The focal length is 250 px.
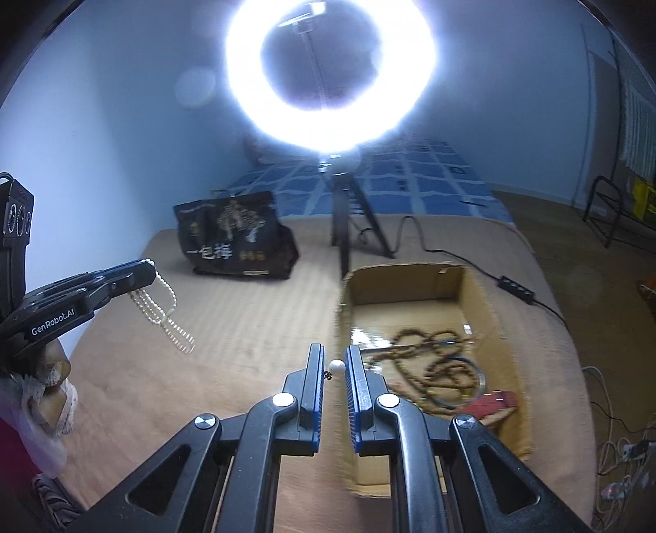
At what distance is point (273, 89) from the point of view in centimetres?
26.2

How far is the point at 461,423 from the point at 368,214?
363 mm

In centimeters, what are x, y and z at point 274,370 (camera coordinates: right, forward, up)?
(-7.1, 30.5, -10.9)

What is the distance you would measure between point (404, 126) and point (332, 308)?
92.8 cm

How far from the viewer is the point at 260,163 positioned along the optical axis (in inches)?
43.43

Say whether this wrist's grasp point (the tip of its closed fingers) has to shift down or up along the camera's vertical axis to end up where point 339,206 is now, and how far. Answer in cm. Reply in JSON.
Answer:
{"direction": "up", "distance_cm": 15.1}

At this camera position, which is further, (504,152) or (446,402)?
(504,152)

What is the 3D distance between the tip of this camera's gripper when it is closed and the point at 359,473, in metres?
0.16

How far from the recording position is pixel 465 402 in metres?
0.23

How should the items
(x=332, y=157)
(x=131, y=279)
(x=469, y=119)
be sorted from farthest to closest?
(x=469, y=119) > (x=332, y=157) > (x=131, y=279)

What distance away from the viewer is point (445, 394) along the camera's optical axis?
9.56 inches

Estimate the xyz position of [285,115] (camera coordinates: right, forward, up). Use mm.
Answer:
(-60, 283, 230)

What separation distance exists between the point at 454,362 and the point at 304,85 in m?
0.40

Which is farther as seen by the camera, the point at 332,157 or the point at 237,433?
the point at 332,157

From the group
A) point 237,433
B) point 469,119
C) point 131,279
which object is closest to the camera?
point 237,433

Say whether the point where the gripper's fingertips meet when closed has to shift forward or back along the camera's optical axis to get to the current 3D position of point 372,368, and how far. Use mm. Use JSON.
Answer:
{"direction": "forward", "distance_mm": 154}

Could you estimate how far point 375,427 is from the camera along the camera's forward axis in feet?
0.23

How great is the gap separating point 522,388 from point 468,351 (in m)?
0.10

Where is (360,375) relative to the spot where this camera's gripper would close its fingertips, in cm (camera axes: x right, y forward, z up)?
(1.1, -3.5, 0.1)

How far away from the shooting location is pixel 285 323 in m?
0.36

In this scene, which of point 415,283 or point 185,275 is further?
point 185,275

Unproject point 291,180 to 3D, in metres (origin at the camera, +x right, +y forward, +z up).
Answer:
(-0.138, 0.848, 0.378)

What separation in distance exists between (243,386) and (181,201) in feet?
2.42

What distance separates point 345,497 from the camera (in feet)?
0.60

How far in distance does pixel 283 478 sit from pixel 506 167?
190.6 centimetres

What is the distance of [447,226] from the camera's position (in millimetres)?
494

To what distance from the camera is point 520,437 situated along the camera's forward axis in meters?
0.15
